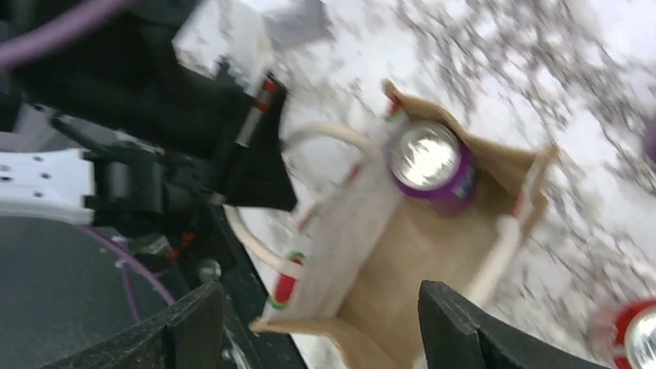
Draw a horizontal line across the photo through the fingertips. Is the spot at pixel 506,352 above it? no
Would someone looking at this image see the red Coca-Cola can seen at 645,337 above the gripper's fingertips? no
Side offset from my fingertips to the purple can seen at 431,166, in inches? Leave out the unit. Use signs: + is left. -3.1
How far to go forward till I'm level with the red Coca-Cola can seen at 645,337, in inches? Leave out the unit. 1.8
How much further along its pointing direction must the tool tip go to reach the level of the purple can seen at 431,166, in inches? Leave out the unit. 7.0
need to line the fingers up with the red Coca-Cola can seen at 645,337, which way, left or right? right
